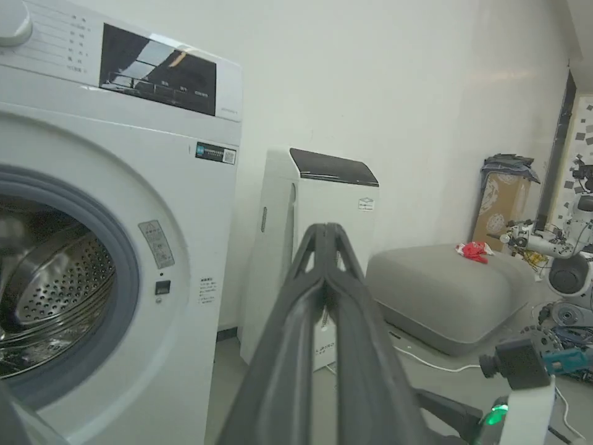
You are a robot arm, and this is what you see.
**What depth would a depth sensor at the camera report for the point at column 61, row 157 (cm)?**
It's about 39.5 centimeters away.

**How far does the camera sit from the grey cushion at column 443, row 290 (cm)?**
Close to 121.7 centimeters.

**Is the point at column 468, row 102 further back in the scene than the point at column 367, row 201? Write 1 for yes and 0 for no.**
1

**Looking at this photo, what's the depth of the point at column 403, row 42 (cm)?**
It's 135.2 centimeters away.

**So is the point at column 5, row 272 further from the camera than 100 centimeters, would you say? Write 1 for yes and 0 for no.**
0

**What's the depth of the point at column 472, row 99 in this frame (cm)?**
Depth: 181.7 centimeters.

